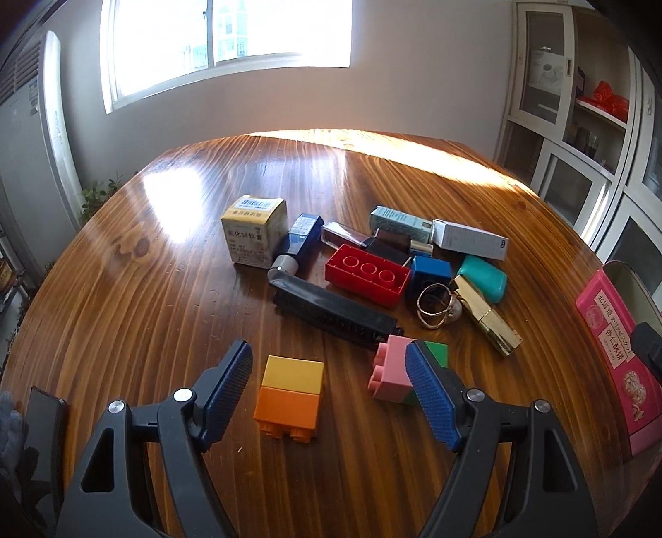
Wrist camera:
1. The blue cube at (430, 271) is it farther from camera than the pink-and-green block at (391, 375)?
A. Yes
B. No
A.
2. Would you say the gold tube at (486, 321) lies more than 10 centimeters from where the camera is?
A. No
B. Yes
B.
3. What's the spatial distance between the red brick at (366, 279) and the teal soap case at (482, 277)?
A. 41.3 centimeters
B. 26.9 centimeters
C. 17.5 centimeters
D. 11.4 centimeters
D.
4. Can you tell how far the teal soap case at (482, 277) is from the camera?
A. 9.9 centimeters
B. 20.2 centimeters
B.
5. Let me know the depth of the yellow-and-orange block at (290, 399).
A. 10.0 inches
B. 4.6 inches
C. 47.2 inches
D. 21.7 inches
B.
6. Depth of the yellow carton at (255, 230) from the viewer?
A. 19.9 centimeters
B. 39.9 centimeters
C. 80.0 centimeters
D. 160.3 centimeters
A.
